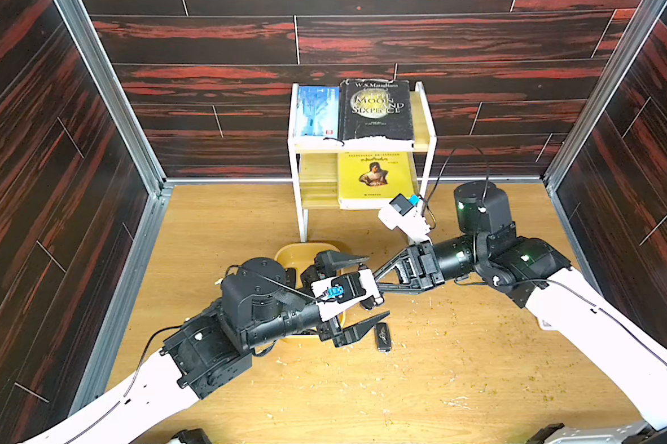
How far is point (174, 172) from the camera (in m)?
1.263
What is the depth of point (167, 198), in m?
1.217
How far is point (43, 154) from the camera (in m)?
0.792
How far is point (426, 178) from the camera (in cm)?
89.5
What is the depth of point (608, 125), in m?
1.015
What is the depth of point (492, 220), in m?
0.544
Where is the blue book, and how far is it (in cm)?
(319, 107), 89.4 cm
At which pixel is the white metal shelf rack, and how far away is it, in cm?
(314, 162), 107.6 cm
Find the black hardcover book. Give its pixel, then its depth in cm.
(368, 108), 88.4 cm
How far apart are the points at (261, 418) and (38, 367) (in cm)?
43.3
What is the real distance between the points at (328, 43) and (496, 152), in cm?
58.4
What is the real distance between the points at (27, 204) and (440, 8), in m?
0.877
